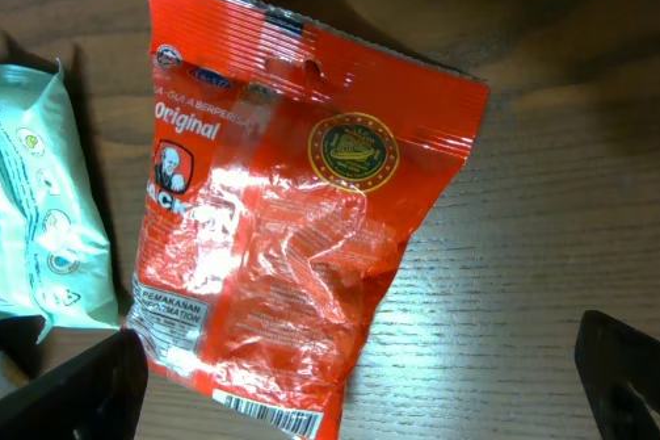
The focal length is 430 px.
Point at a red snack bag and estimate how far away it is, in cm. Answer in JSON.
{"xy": [318, 129], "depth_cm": 13.6}
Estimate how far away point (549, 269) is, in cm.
15.4
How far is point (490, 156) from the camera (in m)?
0.148
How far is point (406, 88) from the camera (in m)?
0.138
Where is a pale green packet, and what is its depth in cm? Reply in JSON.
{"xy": [29, 243], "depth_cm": 19.0}
